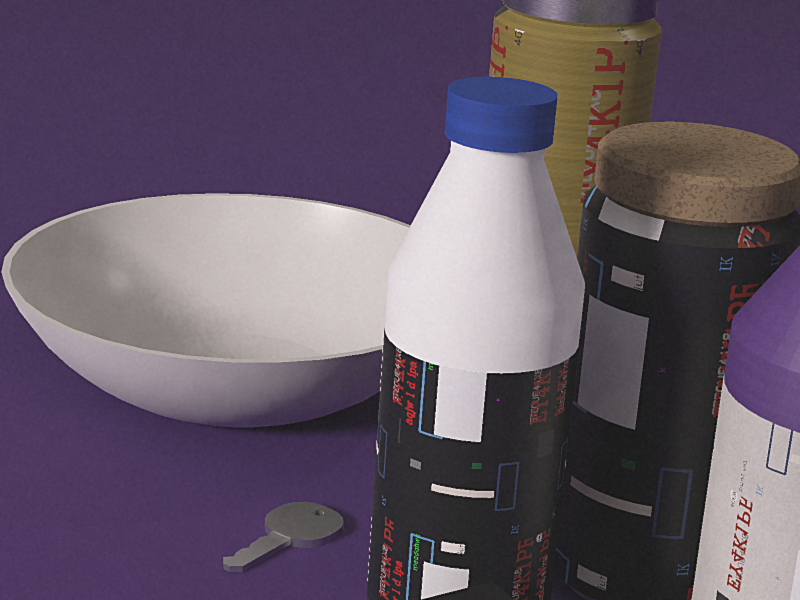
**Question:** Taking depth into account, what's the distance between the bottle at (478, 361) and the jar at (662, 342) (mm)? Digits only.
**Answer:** 75

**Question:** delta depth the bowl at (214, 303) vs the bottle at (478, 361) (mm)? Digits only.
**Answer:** 290

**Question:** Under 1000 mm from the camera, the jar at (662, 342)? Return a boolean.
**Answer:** True

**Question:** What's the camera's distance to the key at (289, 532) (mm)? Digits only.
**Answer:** 601

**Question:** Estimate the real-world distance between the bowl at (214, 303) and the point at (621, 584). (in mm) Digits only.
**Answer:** 273

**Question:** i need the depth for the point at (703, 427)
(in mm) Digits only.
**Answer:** 537

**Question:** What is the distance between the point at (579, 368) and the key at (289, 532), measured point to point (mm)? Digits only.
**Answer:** 120

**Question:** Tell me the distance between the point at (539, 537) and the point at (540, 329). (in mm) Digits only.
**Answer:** 67

